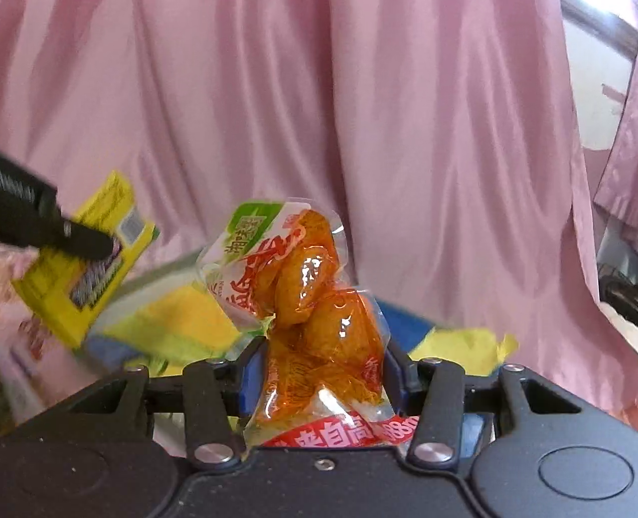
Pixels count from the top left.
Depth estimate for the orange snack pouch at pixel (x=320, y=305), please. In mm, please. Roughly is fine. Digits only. 121
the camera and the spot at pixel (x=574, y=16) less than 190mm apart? no
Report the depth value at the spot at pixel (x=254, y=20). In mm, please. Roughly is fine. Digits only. 421
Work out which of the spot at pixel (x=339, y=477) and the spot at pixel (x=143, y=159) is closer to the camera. spot at pixel (x=339, y=477)
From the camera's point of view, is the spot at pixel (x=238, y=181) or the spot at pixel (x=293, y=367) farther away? spot at pixel (x=238, y=181)
